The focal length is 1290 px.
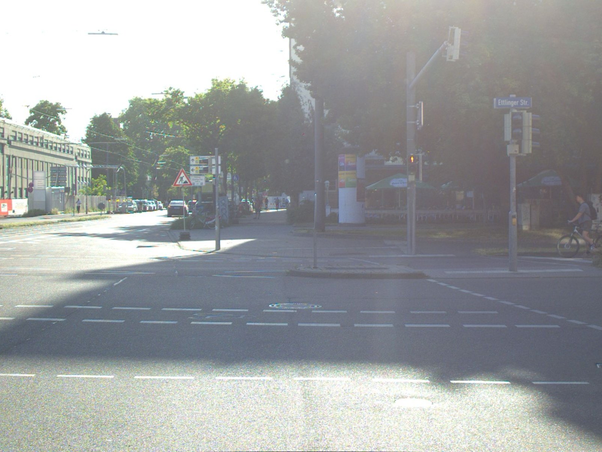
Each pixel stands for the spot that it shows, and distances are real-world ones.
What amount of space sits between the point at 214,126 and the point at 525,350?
63.4 m

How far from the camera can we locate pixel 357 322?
55.4 ft

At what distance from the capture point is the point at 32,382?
1105 centimetres

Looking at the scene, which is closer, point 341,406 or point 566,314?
point 341,406

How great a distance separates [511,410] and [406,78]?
36262 mm

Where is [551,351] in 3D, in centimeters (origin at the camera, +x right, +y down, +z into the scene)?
(272, 135, 1399)

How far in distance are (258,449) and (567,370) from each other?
493 cm

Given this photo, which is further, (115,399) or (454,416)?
(115,399)

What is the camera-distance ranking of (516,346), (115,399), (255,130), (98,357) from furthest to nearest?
1. (255,130)
2. (516,346)
3. (98,357)
4. (115,399)

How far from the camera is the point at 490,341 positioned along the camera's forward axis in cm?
1496

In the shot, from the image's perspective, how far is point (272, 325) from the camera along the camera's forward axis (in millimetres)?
16368

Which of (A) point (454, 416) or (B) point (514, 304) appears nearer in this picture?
(A) point (454, 416)

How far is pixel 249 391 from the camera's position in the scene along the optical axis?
10640 mm

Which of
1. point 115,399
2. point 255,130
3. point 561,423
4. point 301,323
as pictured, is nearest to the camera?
point 561,423

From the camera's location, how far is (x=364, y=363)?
12742 millimetres

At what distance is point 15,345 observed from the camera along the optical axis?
1376 centimetres

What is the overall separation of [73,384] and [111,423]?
6.34 ft

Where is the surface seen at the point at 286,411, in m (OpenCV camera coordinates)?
(-0.11, 1.39, 9.78)

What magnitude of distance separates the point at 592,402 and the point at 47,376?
4.70m

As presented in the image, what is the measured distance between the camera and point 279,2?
52162 mm

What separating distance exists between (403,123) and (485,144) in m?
3.01

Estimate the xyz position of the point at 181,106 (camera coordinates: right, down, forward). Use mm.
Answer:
(-7254, -7201, 78491)

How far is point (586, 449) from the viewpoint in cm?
846
